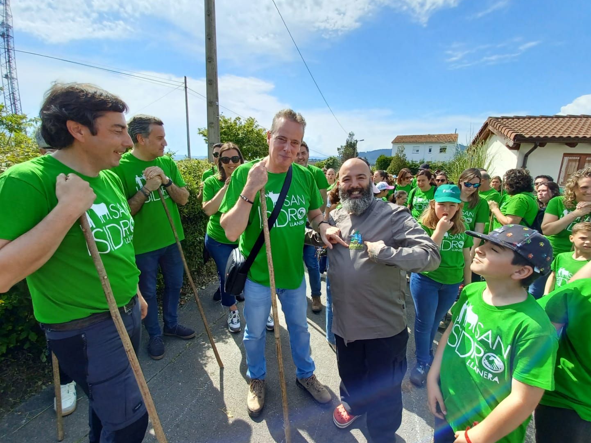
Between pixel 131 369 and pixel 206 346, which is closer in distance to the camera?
pixel 131 369

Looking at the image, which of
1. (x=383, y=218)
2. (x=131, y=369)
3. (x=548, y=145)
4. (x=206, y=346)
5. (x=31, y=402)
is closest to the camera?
(x=131, y=369)

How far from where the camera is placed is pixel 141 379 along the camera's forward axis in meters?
1.47

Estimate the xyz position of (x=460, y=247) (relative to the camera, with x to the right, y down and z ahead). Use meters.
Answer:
(1.60, 0.25, 2.78)

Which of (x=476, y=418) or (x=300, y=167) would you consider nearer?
(x=476, y=418)

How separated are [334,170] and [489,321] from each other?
5793 millimetres

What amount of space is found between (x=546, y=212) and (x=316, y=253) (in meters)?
2.85

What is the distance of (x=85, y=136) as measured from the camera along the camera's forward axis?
1436 millimetres

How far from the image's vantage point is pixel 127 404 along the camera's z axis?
5.01ft

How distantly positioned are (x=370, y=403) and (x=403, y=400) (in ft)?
2.71

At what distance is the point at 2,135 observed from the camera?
191 inches

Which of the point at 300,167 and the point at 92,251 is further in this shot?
the point at 300,167

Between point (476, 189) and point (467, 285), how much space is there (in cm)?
204

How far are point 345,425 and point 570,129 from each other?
1636 centimetres

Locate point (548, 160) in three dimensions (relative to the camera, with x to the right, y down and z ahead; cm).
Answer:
(1082, -262, 1226)

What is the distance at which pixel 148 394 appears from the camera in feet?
4.80

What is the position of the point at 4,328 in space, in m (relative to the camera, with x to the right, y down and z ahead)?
(-2.37, 0.87, 2.35)

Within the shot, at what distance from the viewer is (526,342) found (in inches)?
50.6

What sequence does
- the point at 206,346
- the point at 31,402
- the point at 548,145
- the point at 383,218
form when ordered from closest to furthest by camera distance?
the point at 383,218 < the point at 31,402 < the point at 206,346 < the point at 548,145

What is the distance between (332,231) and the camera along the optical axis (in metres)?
2.06

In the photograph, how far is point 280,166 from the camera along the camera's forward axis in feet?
7.40

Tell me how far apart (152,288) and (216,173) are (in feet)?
5.43

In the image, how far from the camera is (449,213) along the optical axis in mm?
2606
